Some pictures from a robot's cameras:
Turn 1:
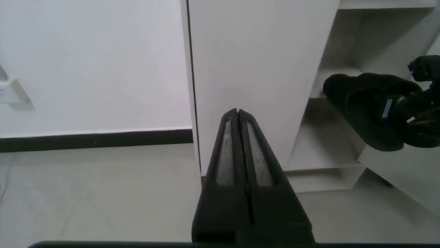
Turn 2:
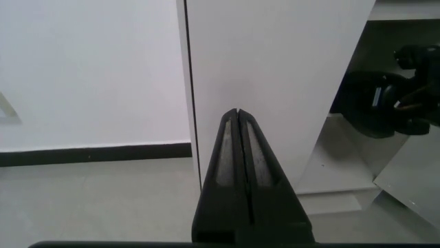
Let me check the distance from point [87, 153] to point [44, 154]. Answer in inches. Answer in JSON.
{"estimate_in": 4.9}

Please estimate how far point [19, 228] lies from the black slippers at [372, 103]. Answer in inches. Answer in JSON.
{"estimate_in": 32.9}

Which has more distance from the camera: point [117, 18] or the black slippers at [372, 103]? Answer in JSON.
{"estimate": "point [117, 18]"}

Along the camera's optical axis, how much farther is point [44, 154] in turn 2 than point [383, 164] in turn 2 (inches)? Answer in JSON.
{"estimate_in": 5.5}

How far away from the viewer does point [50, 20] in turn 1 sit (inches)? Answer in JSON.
{"estimate_in": 20.2}

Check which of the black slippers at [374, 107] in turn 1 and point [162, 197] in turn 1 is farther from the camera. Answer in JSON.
{"estimate": "point [162, 197] in turn 1"}

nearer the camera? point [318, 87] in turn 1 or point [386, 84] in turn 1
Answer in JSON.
{"estimate": "point [386, 84] in turn 1"}

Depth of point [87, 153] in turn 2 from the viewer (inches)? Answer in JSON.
{"estimate_in": 26.1}

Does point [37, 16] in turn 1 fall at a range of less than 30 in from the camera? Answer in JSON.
{"estimate": true}

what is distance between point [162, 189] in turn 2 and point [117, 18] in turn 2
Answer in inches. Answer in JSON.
{"estimate_in": 17.4}

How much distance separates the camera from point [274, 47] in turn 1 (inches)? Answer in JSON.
{"estimate_in": 13.8}

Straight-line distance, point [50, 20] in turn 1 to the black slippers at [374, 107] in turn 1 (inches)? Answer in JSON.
{"estimate_in": 27.5}

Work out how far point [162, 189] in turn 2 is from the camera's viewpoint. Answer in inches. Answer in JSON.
{"estimate_in": 25.0}

